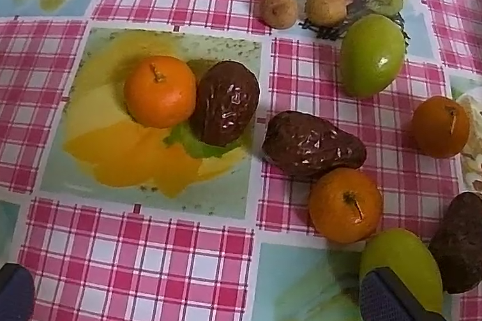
Q1. Which sideways nudge to the dark wrinkly avocado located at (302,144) is the risky one with the green fruit located at (398,251) nearby, left or right from the camera's view? Format: JSON
A1. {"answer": "right"}

Q2. In the camera's view, should the gripper head left or right to get from the dark wrinkly avocado to the green fruit located at (398,251)? Format: JSON
A2. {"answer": "right"}

Q3. Which side of the frame, left or right, is free of the orange located at (345,202)? Format: JSON
A3. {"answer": "left"}

